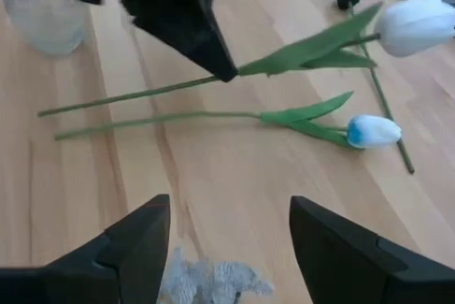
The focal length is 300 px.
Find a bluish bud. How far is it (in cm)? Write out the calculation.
Pixel: (371, 132)
Endpoints: (374, 116), (374, 146)
Size in pixels = 146 − 116 = 30 px
True size ≈ 2.9 cm
Distance from the camera = focal length × true size ÷ size in pixels = 300 × 2.9 ÷ 30 = 29.0 cm
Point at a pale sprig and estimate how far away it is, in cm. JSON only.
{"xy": [207, 282], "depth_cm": 18.3}
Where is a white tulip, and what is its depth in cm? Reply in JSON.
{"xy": [413, 25], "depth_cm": 22.7}
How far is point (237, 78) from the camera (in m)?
0.348
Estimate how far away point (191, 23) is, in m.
0.210
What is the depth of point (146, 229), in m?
0.075
